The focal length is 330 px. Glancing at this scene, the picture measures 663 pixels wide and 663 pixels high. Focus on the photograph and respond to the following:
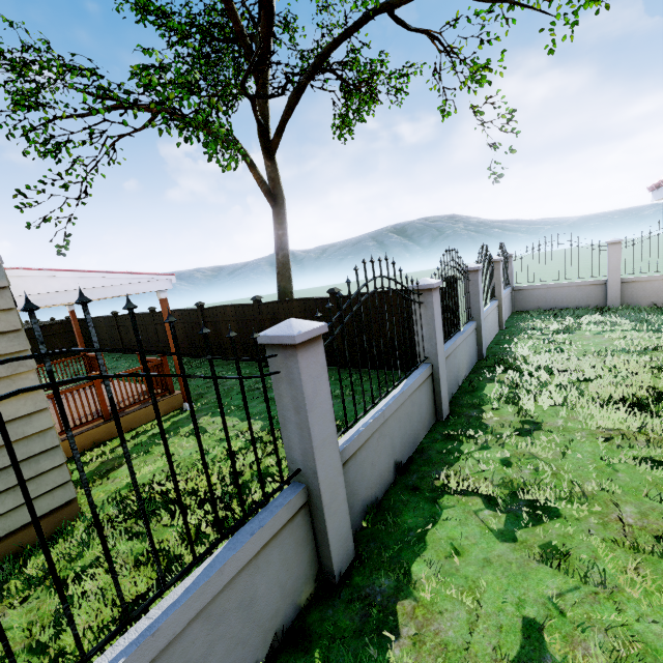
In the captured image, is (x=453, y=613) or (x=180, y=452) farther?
(x=180, y=452)

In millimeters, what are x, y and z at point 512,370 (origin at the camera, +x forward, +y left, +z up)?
(7152, -3900, -838)

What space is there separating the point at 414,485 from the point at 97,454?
5.85 m

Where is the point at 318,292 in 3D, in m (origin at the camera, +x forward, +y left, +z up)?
(47.03, 1.84, 5.51)

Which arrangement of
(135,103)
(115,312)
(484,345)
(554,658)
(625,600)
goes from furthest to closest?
(115,312) > (484,345) > (135,103) > (625,600) > (554,658)

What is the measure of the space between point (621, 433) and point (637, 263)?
98.1 ft

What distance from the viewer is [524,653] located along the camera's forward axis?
7.51 feet

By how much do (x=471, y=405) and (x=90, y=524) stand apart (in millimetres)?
5979

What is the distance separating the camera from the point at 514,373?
6738 mm

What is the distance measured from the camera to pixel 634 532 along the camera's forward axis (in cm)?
306

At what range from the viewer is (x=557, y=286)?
12578mm

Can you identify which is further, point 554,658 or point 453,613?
point 453,613

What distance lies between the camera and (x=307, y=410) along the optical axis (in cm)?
268

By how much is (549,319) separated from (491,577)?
414 inches

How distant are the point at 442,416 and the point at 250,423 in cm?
411

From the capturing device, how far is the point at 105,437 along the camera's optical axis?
6.78 meters

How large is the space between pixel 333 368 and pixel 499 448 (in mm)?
5378

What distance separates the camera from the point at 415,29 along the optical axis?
7453 mm

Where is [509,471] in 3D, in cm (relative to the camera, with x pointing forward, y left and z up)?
(412, -221, -175)

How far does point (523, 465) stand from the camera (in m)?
4.20

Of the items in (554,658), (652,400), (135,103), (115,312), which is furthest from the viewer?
(115,312)

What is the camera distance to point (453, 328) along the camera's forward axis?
6727mm

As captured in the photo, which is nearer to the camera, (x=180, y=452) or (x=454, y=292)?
(x=180, y=452)
